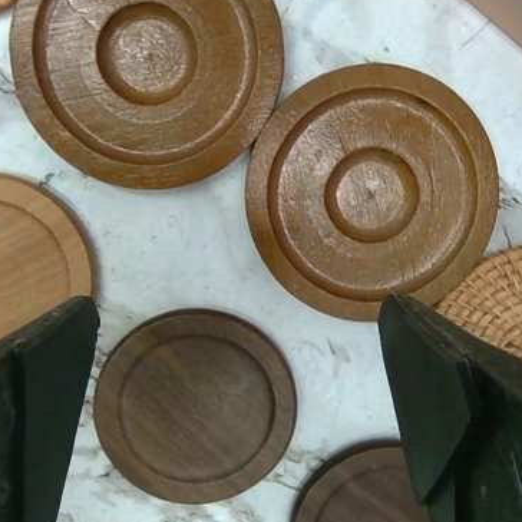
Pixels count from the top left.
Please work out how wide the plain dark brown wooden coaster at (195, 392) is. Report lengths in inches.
I'd say 3.5 inches.
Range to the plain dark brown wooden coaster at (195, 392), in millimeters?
Looks like 249 millimeters.
